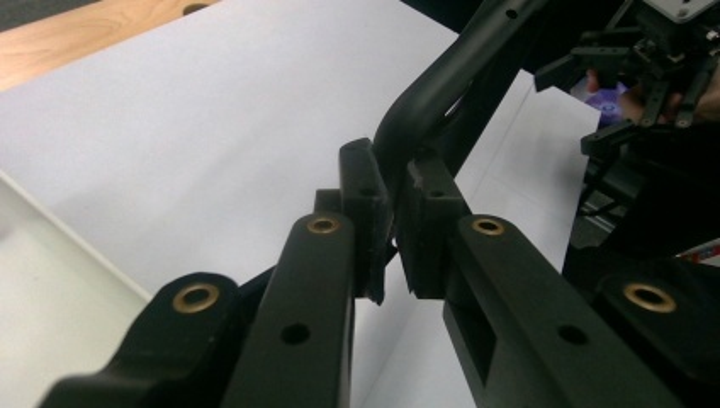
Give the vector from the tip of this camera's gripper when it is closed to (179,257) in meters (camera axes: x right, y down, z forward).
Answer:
(-0.139, 0.044, 0.165)

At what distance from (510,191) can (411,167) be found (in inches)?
13.34

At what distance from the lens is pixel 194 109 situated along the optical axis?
35.6 centimetres

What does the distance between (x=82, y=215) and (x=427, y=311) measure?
27.4 centimetres

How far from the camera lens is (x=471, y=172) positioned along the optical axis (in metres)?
0.404

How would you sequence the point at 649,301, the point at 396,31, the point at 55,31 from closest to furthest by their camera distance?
the point at 649,301, the point at 55,31, the point at 396,31

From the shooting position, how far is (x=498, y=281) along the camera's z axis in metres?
0.064

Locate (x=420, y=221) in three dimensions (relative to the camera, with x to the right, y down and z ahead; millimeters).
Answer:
(14, 4, 88)

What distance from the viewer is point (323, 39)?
47.4 cm

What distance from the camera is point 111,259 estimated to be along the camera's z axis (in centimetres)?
26.0

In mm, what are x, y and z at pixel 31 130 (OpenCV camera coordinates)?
(-270, -61, 300)

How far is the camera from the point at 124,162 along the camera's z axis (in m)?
0.306

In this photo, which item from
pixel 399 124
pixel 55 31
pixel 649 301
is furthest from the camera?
pixel 55 31

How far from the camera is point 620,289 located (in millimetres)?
64

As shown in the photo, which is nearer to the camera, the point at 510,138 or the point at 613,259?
the point at 613,259

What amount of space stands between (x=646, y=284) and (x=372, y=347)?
231mm

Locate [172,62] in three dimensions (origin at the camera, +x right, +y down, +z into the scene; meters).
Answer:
(-0.197, -0.149, 0.384)

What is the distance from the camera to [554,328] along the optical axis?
5.4 cm

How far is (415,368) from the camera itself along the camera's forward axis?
0.272m

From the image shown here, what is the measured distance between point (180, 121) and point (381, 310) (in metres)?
0.251

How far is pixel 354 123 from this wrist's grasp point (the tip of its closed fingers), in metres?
0.306

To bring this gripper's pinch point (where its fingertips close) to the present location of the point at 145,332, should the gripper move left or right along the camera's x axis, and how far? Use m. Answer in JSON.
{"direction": "left", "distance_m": 0.038}

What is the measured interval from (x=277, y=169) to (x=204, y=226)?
85mm

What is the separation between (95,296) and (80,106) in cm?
18.6

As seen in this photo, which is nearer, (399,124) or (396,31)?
(399,124)

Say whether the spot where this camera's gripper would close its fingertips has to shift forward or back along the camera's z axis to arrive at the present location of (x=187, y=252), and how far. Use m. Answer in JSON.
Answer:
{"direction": "forward", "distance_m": 0.169}

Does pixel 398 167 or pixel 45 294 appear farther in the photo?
pixel 45 294
